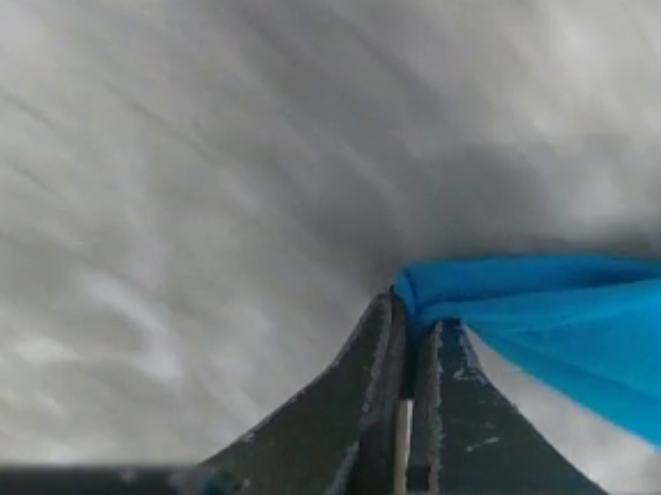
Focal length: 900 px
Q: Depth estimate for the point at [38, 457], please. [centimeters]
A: The point at [38, 457] sits about 17.0 centimeters away.
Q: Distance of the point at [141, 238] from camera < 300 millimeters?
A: yes
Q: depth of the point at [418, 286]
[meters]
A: I'd estimate 0.153 meters.
